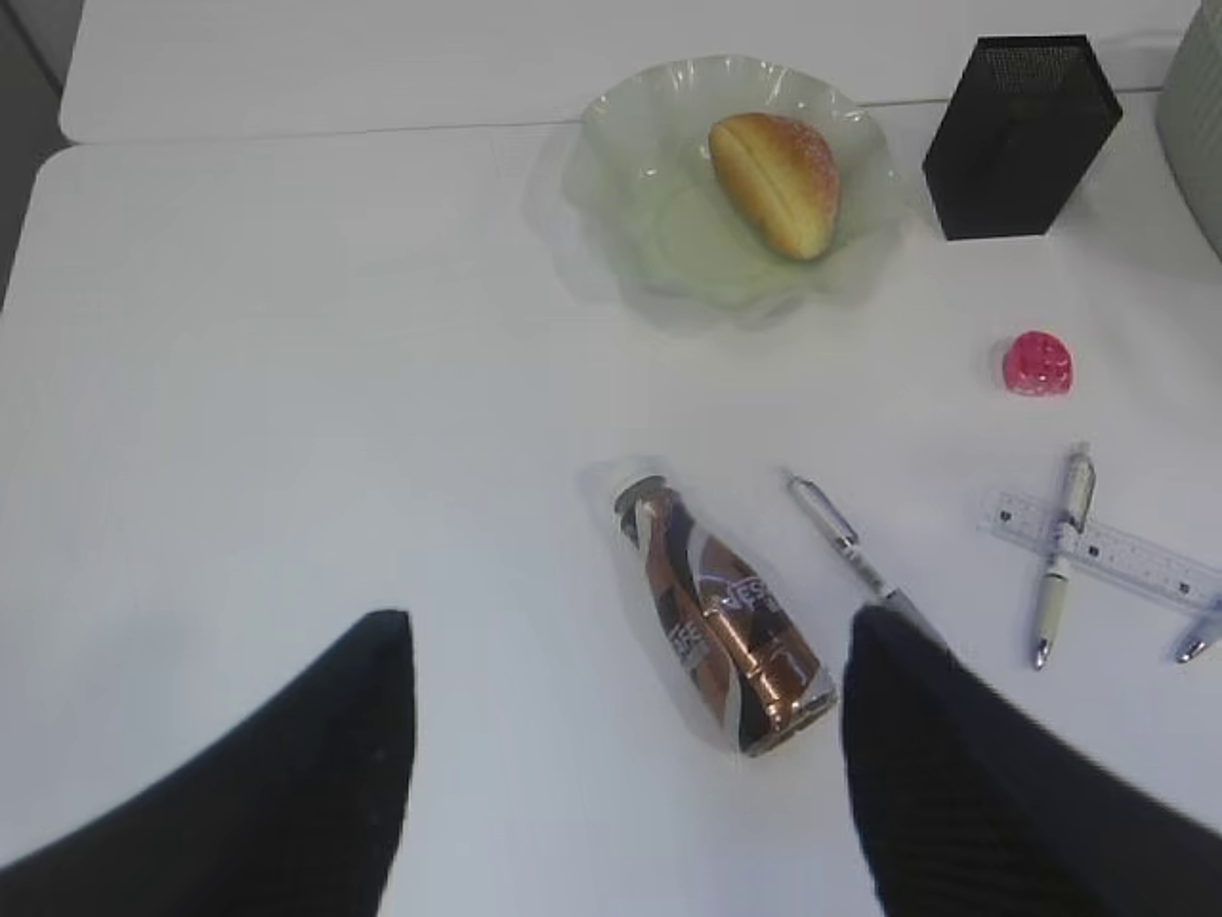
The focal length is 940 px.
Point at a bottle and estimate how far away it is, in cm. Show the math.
Location: (732, 635)
Edge pixels: (632, 486), (795, 731)
Apparent span = √((795 − 632)² + (731 − 486)²) = 294 px
True span ≈ 14.7 cm
Distance from the camera = focal length × true span ÷ apparent span = 940 × 14.7 ÷ 294 = 47.0 cm
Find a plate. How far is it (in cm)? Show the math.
Location: (642, 186)
Edge pixels: (577, 145), (899, 221)
Apparent span = √((899 − 577)² + (221 − 145)²) = 331 px
True span ≈ 21.1 cm
Distance from the camera = focal length × true span ÷ apparent span = 940 × 21.1 ÷ 331 = 59.9 cm
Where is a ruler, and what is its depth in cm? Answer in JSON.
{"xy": [1104, 553], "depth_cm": 52.7}
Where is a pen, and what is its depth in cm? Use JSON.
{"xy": [1079, 469], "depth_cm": 54.9}
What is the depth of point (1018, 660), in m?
0.503
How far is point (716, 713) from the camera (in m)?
0.459
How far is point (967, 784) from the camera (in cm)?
8.4
